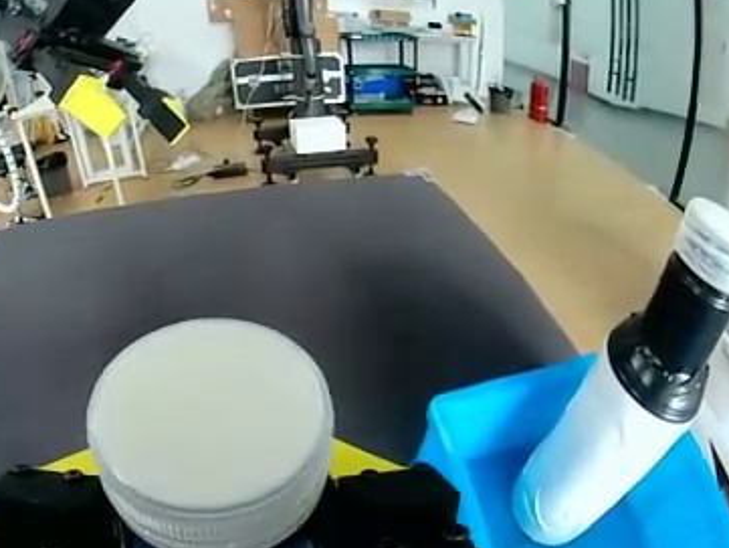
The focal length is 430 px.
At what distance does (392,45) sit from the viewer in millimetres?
3711

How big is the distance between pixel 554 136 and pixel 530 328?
12.265ft

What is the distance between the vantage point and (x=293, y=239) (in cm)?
47.0

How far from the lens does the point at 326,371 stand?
32.0 cm

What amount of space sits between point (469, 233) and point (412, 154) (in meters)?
2.46

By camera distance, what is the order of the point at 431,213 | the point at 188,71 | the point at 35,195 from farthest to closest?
1. the point at 188,71
2. the point at 35,195
3. the point at 431,213

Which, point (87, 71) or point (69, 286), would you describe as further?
point (69, 286)

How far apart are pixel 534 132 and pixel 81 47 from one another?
386.8 centimetres

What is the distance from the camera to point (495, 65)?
437.8cm

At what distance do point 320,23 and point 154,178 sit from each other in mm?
1850

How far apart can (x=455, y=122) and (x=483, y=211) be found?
1.63m

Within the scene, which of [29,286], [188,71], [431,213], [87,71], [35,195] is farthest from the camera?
[188,71]

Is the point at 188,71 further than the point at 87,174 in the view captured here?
Yes

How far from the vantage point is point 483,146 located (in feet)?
10.03

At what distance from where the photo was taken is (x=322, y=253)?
0.45 m

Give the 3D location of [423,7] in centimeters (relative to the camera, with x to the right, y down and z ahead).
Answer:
(79.7, -271.6, 381.8)

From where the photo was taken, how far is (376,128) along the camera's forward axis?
3.28m

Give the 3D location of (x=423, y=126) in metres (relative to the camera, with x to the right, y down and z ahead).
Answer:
(0.533, -1.197, 3.386)

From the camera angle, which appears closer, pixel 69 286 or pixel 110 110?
pixel 110 110

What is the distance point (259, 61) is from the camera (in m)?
3.05

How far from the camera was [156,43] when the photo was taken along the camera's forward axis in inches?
125.35

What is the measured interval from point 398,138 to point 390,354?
2.98 m

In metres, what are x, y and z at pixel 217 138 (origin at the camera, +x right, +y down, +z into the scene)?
(-1.105, -1.074, 3.082)
